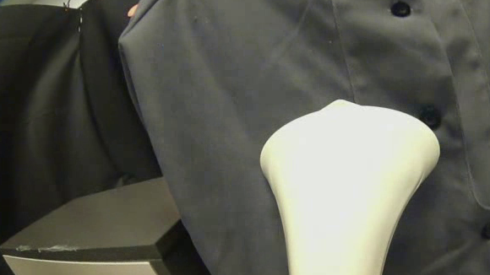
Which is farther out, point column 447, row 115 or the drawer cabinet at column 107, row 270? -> The drawer cabinet at column 107, row 270, by depth.
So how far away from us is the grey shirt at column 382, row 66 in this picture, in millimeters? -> 164mm, roughly.
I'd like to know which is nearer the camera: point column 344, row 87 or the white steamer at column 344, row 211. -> The white steamer at column 344, row 211 is the nearer one.
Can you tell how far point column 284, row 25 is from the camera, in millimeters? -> Point column 284, row 25 sits about 189mm away.
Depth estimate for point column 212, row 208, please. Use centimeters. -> The depth is 18.4cm.
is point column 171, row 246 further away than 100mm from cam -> yes
